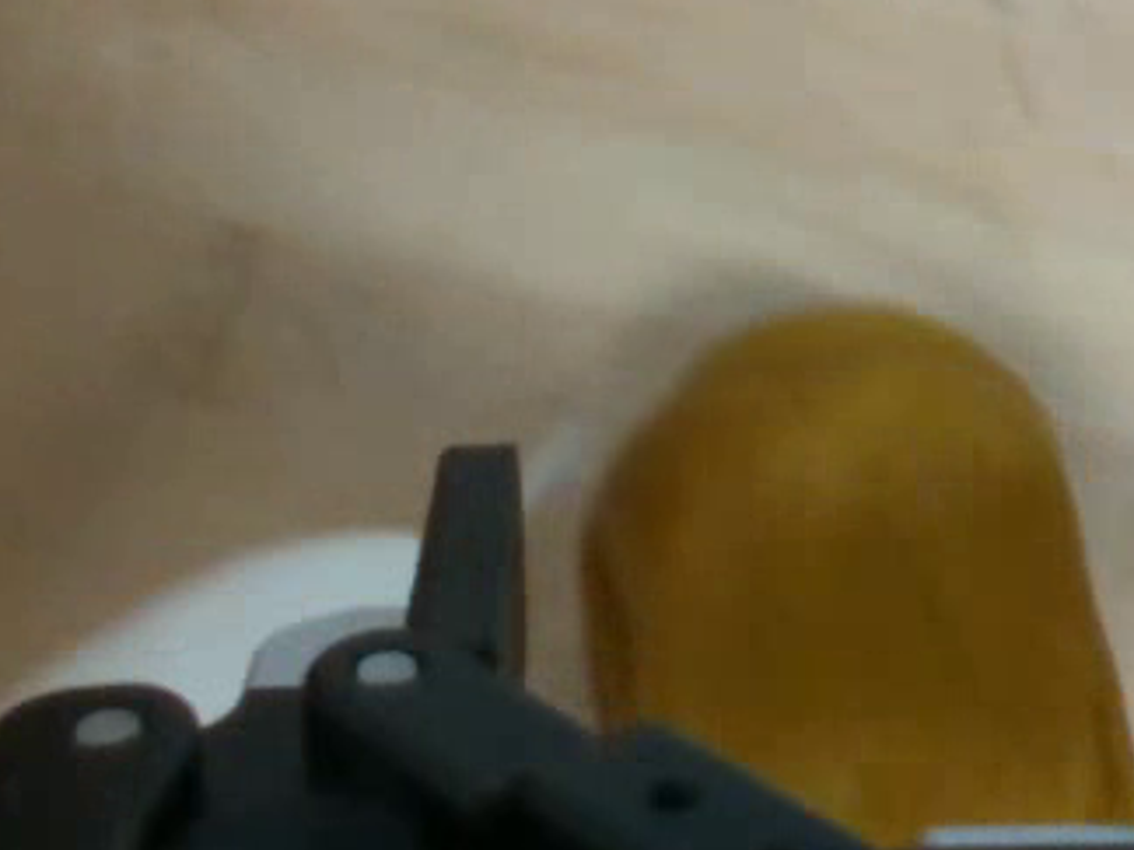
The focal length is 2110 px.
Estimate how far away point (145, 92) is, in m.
0.275
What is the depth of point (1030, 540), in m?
0.229
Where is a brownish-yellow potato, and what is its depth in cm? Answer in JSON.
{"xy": [834, 571], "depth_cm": 22.2}
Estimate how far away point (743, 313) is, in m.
0.273
